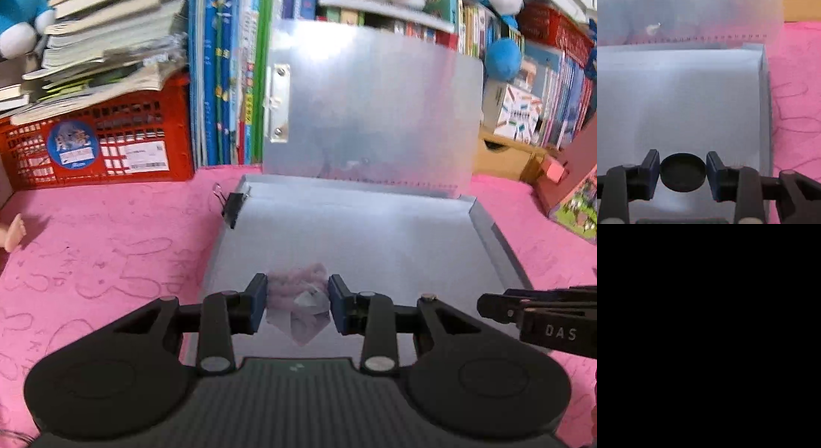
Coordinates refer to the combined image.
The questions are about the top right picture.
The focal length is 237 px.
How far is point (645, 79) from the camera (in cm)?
29.7
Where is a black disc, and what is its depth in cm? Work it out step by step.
Pixel: (683, 172)
Edge pixels: (683, 152), (683, 192)
Size in the image = 192 - 152 = 40 px
True size ≈ 2.5 cm
Depth = focal length × true size / size in the image = 237 × 2.5 / 40 = 14.8 cm
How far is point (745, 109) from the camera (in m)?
0.240
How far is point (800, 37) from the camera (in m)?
0.329
